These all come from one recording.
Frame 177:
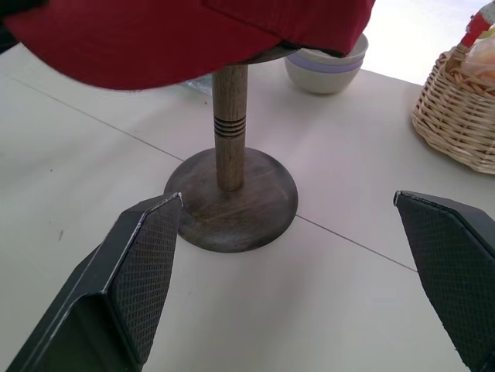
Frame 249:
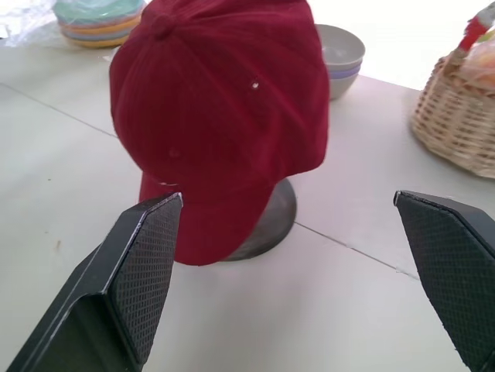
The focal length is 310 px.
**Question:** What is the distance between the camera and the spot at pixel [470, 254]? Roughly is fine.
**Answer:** ~7 cm

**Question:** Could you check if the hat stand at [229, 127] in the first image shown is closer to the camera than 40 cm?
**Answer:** yes

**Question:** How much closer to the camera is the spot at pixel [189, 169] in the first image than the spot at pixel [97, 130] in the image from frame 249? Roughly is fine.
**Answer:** 9 cm

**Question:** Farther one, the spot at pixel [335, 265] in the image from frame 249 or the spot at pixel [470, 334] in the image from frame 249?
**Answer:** the spot at pixel [335, 265] in the image from frame 249

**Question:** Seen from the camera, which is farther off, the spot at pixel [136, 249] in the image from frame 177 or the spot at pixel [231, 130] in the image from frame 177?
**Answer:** the spot at pixel [231, 130] in the image from frame 177

